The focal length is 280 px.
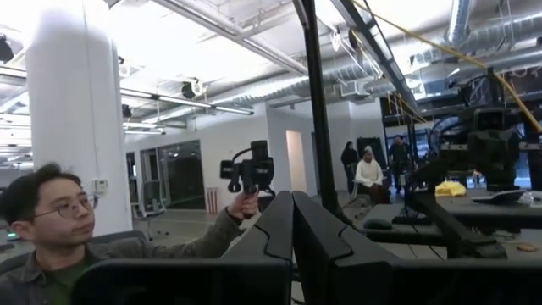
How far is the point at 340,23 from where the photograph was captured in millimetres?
3538

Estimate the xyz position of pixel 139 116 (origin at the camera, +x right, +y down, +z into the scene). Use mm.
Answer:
(-2521, -728, 5312)

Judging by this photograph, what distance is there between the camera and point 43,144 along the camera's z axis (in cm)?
169.8

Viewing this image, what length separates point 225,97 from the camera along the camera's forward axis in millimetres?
5079

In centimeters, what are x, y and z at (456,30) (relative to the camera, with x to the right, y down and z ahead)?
(249.0, -164.6, 360.1)

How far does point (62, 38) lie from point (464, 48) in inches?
202.41

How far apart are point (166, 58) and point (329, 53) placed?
2.424 m

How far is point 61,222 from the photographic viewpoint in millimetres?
628

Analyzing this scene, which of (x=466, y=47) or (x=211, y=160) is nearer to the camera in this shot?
(x=466, y=47)

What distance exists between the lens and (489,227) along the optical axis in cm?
93.8

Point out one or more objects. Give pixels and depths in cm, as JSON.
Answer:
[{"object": "person", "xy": [59, 229], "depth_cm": 62.5}]

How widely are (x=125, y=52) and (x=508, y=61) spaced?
5966 millimetres

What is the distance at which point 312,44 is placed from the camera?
841 mm

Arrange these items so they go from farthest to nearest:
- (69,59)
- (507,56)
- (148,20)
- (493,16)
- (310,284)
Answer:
(507,56), (493,16), (148,20), (69,59), (310,284)

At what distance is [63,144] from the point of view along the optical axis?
170.4cm

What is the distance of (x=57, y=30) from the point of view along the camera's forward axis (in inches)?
68.47

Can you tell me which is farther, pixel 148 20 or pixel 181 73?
pixel 181 73

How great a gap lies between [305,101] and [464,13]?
10.085ft
